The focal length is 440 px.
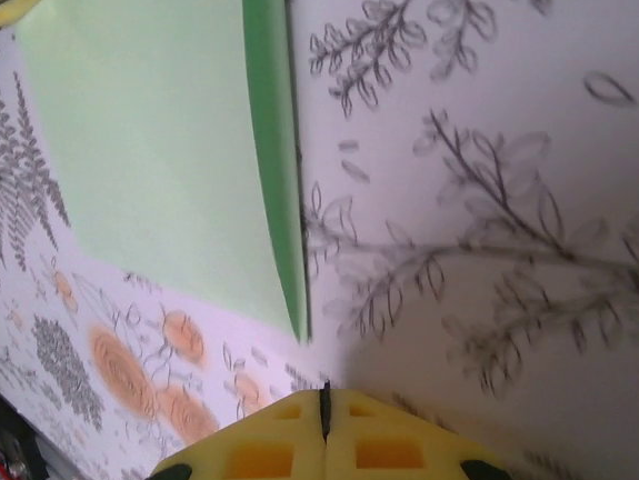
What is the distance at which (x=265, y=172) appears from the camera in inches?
3.42

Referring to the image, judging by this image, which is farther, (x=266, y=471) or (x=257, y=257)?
(x=257, y=257)

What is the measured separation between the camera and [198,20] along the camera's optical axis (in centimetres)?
8.4

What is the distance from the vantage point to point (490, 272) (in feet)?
0.223

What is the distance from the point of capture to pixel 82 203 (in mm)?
137

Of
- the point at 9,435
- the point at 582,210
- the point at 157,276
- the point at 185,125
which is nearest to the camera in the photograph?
the point at 582,210

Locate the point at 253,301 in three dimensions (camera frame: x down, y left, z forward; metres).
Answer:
(0.015, 0.016, 0.104)

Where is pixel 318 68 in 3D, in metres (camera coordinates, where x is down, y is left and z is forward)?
(-0.029, 0.000, 0.073)

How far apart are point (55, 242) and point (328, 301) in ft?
0.404

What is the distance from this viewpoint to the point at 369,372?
90 mm

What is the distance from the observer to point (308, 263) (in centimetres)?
9.0

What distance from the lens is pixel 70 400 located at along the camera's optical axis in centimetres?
22.0

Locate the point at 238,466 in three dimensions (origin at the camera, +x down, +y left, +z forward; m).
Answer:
(0.036, 0.013, 0.069)

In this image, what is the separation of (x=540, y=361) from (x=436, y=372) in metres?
0.019

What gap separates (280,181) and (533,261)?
0.156 ft

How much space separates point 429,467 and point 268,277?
0.051m

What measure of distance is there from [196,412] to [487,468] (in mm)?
108

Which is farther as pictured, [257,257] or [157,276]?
[157,276]

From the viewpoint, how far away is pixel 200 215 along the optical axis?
0.104m

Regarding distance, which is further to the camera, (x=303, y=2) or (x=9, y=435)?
(x=9, y=435)

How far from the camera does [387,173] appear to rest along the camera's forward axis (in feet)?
0.237

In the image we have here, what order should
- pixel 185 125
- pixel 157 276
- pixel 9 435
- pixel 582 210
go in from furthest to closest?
pixel 9 435
pixel 157 276
pixel 185 125
pixel 582 210

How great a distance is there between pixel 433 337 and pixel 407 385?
0.014 meters
